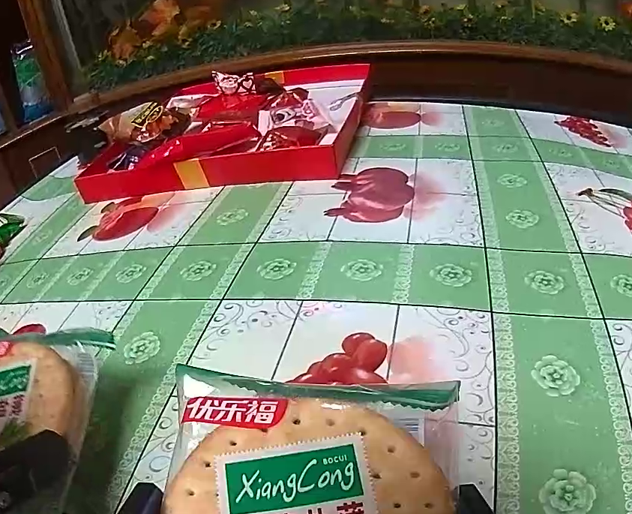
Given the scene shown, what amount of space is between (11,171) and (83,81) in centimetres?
37.1

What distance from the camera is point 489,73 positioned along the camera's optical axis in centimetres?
105.3

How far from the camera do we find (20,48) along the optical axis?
46.48 inches

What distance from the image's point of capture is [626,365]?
17.5 centimetres

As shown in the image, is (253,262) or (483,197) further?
(483,197)

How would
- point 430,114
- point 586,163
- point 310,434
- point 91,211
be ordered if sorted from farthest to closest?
1. point 430,114
2. point 91,211
3. point 586,163
4. point 310,434

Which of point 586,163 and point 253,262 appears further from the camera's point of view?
point 586,163

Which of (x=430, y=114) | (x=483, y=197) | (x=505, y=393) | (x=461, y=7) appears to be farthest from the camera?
(x=461, y=7)

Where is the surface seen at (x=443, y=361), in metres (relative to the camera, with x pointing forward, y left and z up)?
(0.193, -0.056, -0.044)

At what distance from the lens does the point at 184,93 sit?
58.9cm

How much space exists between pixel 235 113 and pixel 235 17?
86.0 centimetres

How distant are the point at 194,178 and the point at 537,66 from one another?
100.4 cm

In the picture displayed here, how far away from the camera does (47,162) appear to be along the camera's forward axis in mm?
1327

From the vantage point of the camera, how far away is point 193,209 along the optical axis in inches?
14.23

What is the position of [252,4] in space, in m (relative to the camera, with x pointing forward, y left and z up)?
(1.132, 0.164, 0.713)

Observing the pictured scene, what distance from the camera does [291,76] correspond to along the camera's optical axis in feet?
1.896

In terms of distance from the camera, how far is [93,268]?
0.314 meters

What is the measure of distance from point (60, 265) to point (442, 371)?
30.1cm

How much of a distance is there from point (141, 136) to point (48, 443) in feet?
1.301

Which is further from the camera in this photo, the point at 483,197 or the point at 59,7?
the point at 59,7

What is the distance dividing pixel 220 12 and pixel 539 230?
116.7cm

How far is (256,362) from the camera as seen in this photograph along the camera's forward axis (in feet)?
0.679

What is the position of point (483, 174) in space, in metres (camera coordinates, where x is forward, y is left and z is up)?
(0.347, -0.131, 0.070)
